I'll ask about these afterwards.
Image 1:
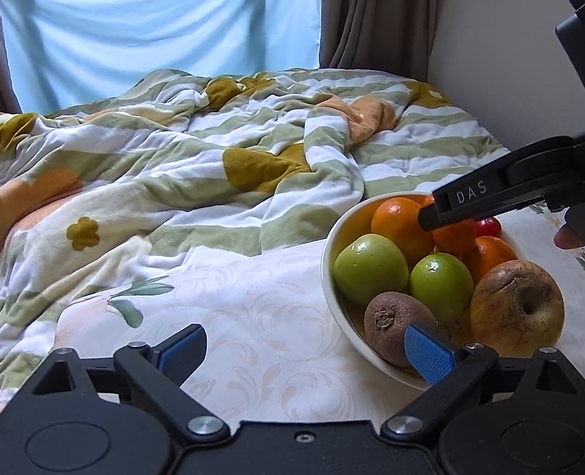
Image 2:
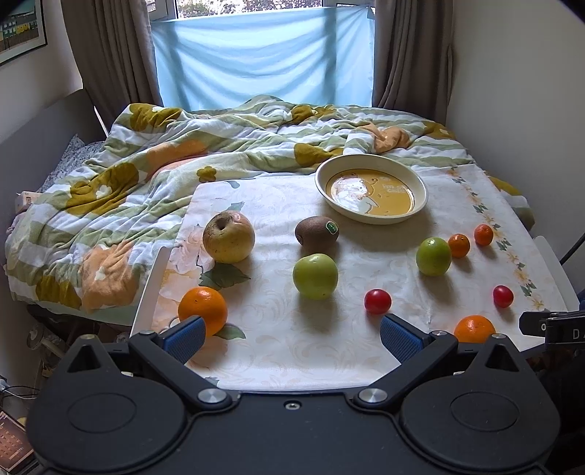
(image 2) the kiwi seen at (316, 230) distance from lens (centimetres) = 36
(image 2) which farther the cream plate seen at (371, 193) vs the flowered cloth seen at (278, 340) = cream plate
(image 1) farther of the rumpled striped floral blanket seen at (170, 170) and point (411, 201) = rumpled striped floral blanket seen at (170, 170)
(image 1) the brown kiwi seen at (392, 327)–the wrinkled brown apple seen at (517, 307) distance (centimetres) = 8
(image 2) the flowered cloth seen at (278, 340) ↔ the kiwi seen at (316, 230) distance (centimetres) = 15
